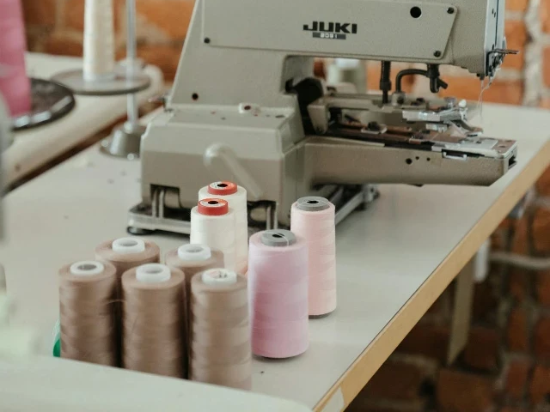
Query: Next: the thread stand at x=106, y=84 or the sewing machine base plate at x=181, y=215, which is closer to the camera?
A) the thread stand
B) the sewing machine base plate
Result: B)
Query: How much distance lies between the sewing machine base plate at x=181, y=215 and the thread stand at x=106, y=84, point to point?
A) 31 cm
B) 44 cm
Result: B)
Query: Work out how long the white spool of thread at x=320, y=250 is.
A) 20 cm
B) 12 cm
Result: B)
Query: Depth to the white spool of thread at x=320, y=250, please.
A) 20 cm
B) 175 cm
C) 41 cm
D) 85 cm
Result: B)
